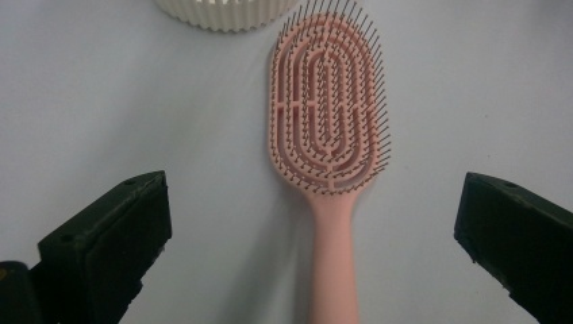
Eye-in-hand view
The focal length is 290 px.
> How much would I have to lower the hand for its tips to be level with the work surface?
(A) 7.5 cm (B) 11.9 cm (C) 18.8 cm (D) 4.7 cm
A
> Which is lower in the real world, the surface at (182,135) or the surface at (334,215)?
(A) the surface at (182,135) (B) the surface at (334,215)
A
